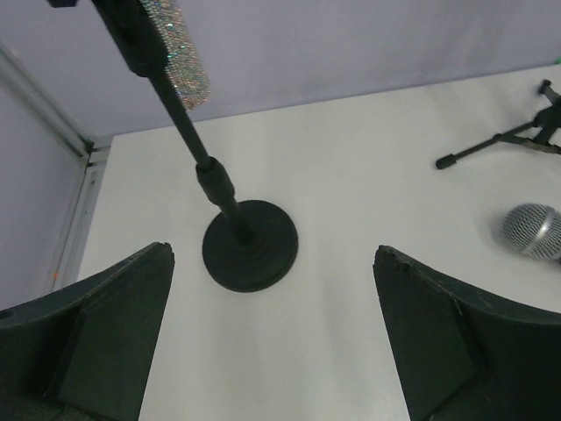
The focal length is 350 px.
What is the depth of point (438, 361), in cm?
9.2
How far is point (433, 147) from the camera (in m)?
0.42
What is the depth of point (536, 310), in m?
0.08
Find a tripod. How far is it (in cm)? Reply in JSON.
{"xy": [548, 118], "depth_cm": 34.6}
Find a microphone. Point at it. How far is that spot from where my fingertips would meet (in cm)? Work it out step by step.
Where the fingertips would meet: pixel (273, 254), depth ~ 14.9 cm
Microphone: pixel (532, 224), depth ~ 30.9 cm
Forward = object depth - fingertip depth = 30.9 - 14.9 = 16.0 cm
Right of the fingertips ~ 23.2 cm
Down from the fingertips ~ -0.8 cm
Total distance = sqrt(forward**2 + right**2 + down**2) = sqrt(16.0**2 + 23.2**2 + (-0.8)**2) = 28.2 cm
